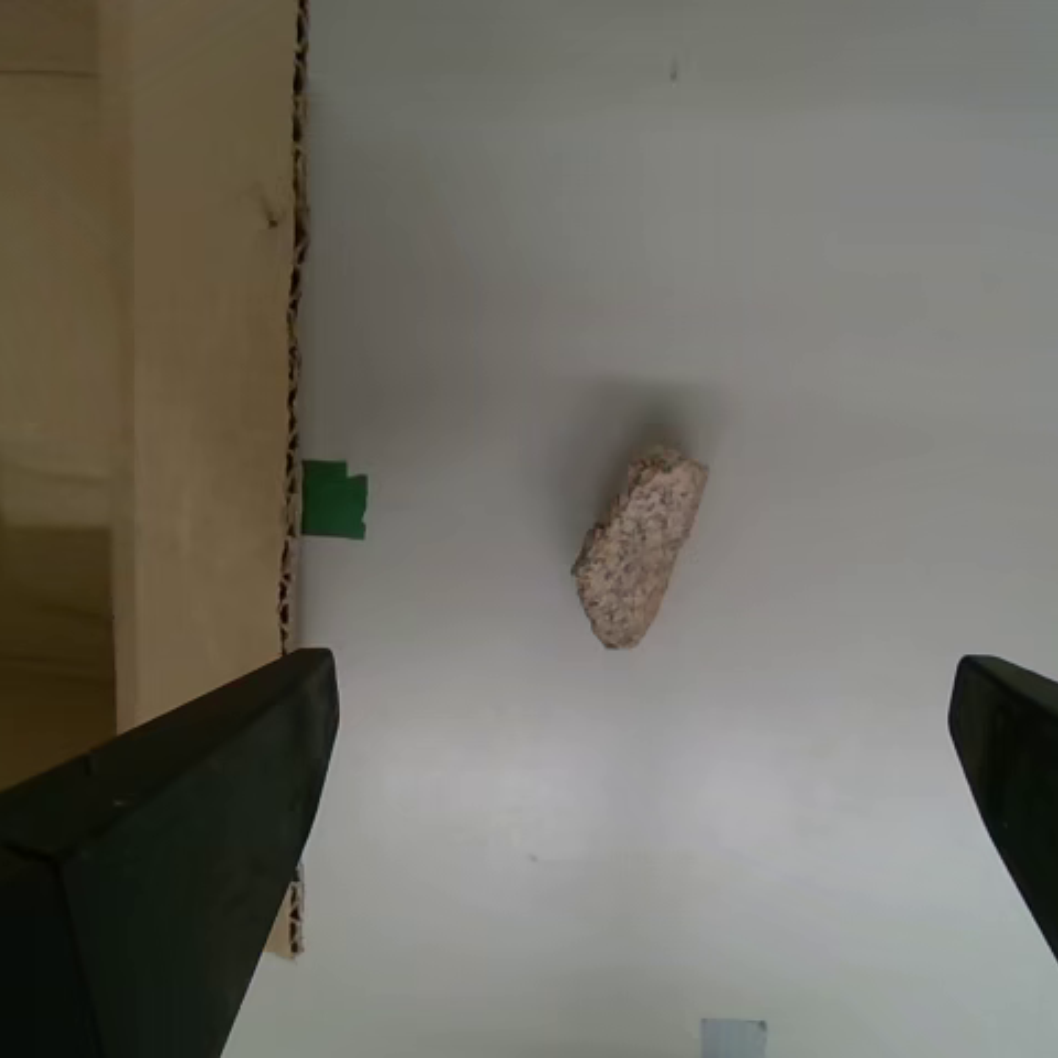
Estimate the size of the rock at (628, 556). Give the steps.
Physical size ≈ 6.3 cm
Opposite edges: (596, 636), (671, 451)
Size in the image = √((671 − 596)² + (636 − 451)²) = 200 px
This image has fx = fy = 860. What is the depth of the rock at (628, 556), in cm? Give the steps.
Depth = focal length × physical size ÷ size in the image = 860 × 6.3 ÷ 200 = 27.1 cm
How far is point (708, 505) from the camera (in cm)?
27.9
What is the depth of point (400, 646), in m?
0.295
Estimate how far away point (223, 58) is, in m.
0.125
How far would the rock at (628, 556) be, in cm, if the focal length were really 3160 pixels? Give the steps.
Depth = focal length × physical size ÷ size in the image = 3160 × 6.3 ÷ 200 = 99.5 cm
